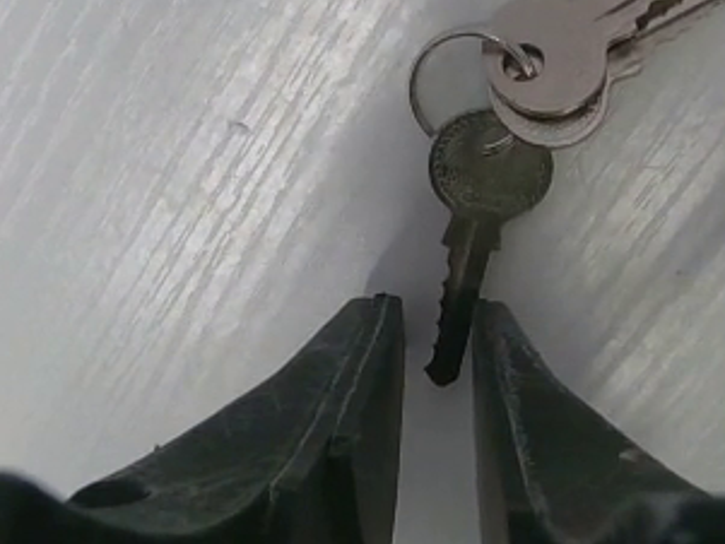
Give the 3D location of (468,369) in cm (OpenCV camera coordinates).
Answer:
(1.7, 1.6, 15.3)

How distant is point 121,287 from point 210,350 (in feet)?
0.06

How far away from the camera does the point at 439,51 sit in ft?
0.46

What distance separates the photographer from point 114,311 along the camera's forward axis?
0.16 meters

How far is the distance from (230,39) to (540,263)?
5.9 cm

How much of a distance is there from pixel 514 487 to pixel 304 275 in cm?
8.0

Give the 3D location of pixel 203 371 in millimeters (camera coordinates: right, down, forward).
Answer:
(-26, 16, 159)

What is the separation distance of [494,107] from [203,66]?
0.147 ft

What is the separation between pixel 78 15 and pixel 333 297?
0.191ft

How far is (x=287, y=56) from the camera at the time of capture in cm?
14.3

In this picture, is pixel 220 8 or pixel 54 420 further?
pixel 54 420

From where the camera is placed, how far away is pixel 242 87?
14.6cm

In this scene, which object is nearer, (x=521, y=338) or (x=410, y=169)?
(x=521, y=338)

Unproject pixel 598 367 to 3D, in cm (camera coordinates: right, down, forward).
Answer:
(3.8, 1.5, 15.0)

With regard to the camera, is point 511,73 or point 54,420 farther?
point 54,420

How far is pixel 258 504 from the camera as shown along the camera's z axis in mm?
71

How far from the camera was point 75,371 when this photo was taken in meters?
0.16

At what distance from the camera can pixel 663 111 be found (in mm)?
138

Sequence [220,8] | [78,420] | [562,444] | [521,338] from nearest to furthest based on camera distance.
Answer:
[562,444], [521,338], [220,8], [78,420]

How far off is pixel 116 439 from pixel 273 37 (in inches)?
2.85

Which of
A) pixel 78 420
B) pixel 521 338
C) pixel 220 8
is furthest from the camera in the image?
pixel 78 420

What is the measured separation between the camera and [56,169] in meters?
0.15

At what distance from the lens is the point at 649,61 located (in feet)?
0.45
